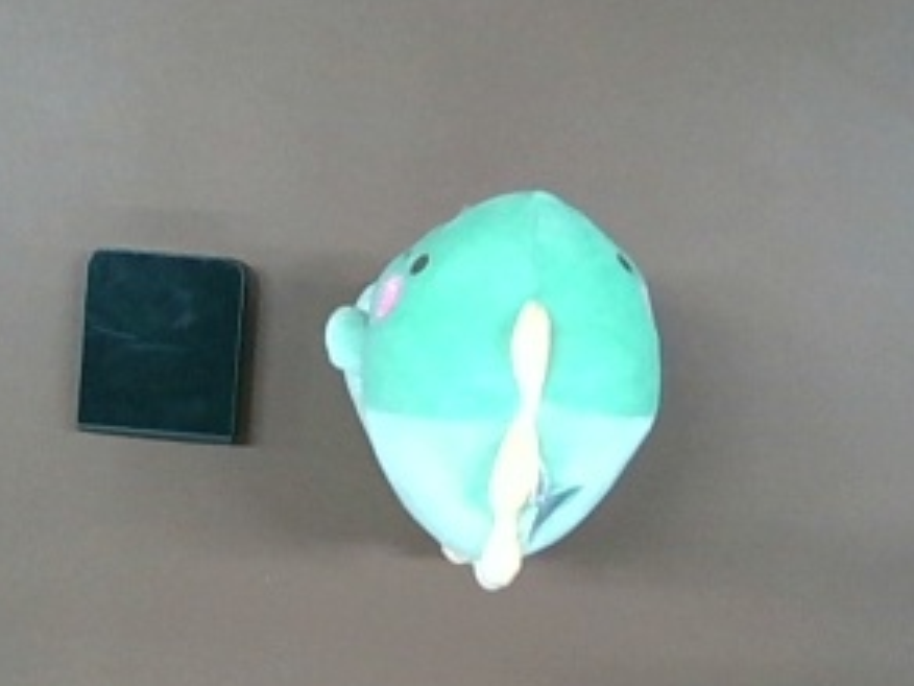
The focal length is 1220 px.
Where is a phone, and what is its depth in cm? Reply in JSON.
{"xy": [161, 349], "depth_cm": 55.2}
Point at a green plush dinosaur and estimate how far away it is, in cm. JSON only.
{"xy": [505, 380], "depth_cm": 38.2}
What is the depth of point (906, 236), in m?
0.56
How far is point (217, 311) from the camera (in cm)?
55.0
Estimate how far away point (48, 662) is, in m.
0.57
